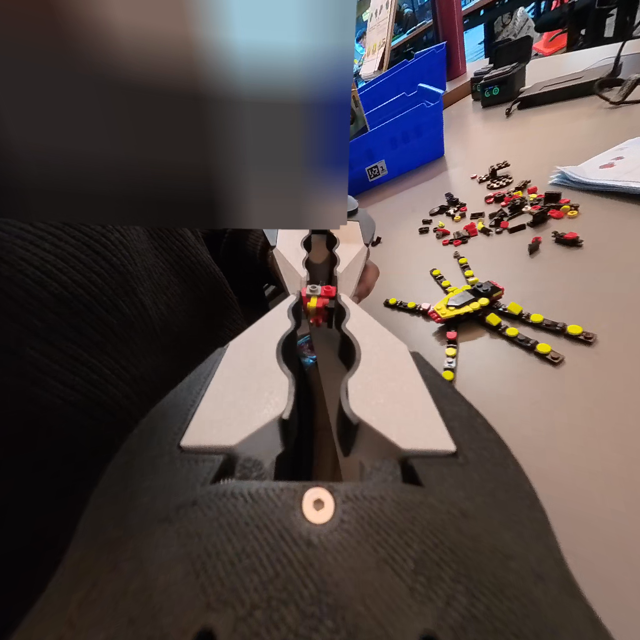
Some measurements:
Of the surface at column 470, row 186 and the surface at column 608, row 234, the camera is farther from the surface at column 470, row 186.
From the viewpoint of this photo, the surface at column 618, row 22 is 153.2 cm away.
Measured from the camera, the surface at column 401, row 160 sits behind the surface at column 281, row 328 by 43.8 cm.
